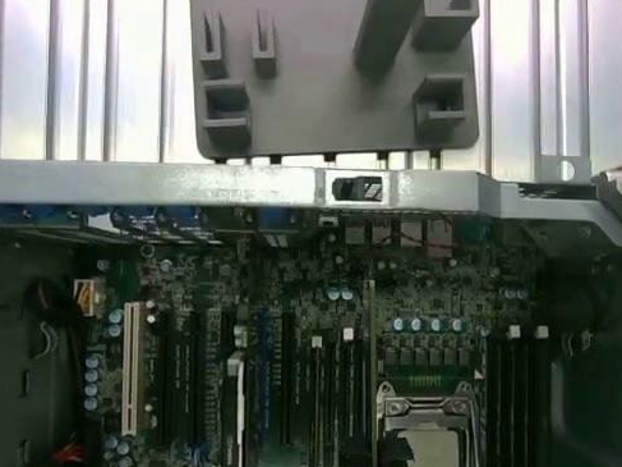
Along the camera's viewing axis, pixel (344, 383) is 13.4 inches out.
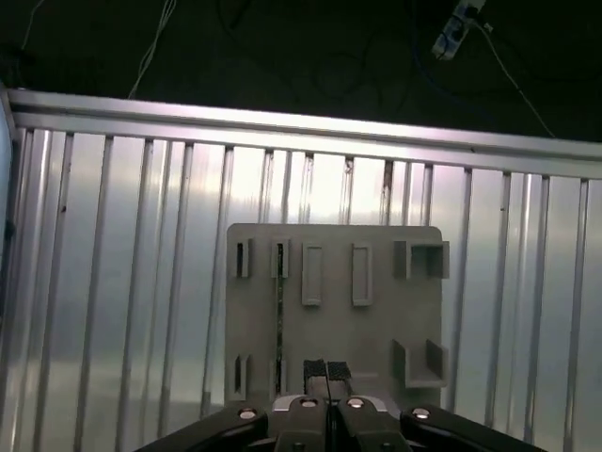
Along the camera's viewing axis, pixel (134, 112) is 14.4 inches out.
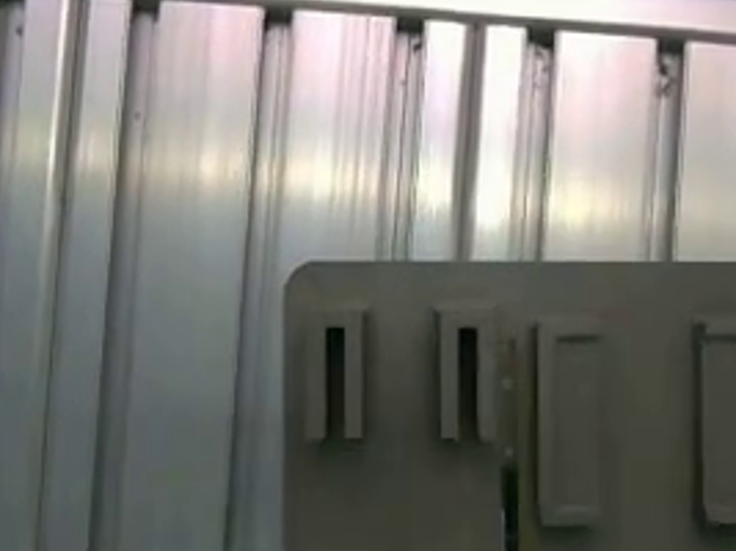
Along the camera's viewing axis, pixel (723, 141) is 12.8 inches out.
